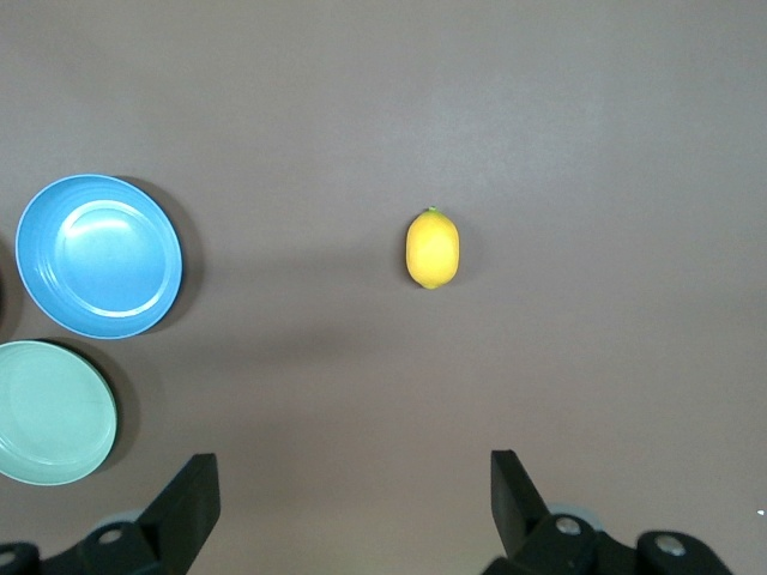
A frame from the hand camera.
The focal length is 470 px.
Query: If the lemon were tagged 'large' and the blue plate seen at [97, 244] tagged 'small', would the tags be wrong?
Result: yes
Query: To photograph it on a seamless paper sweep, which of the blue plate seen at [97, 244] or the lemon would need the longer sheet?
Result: the blue plate
